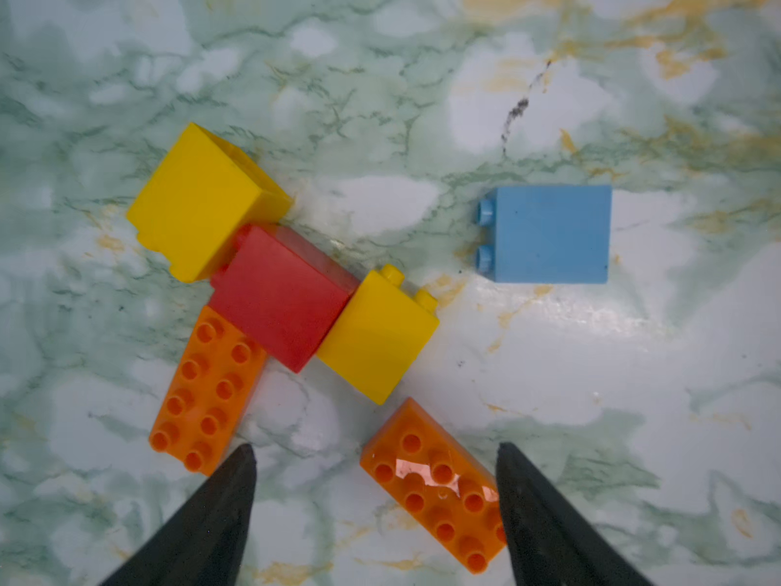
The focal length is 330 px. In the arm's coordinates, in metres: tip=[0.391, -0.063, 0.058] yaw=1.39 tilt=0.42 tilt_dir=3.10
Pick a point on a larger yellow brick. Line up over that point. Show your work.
Larger yellow brick: at (384, 326)
Going straight down, the gripper lands at: (374, 411)
Error right in the picture: about 0.003 m
Error up in the picture: about 0.031 m
Picture right, in the arm's axes = (cos(yaw), sin(yaw)) = (cos(1.39), sin(1.39)) = (0.180, 0.984)
Picture up, in the arm's axes = (-sin(yaw), cos(yaw)) = (-0.984, 0.180)
Move = error right * picture right + error up * picture up = 0.003 * (0.180, 0.984) + 0.031 * (-0.984, 0.180) = (-0.030, 0.009) m
Target = tip + move = (0.391, -0.063) + (-0.030, 0.009) = (0.361, -0.054) m
Distance to move = sqrt((-0.030)^2 + 0.009^2) = 0.031 m
Lined up before moving (within 0.02 m)? 0.031 >= 0.02, so no
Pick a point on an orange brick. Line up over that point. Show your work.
Orange brick: at (414, 458)
Going straight down, the gripper lands at: (374, 411)
Error right in the picture: about 0.015 m
Error up in the picture: about -0.021 m
Picture right, in the arm's axes = (cos(yaw), sin(yaw)) = (cos(1.39), sin(1.39)) = (0.180, 0.984)
Picture up, in the arm's axes = (-sin(yaw), cos(yaw)) = (-0.984, 0.180)
Move = error right * picture right + error up * picture up = 0.015 * (0.180, 0.984) + (-0.021) * (-0.984, 0.180) = (0.023, 0.011) m
Target = tip + move = (0.391, -0.063) + (0.023, 0.011) = (0.414, -0.052) m
Distance to move = sqrt(0.023^2 + 0.011^2) = 0.025 m
Lined up before moving (within 0.02 m)? 0.025 >= 0.02, so no
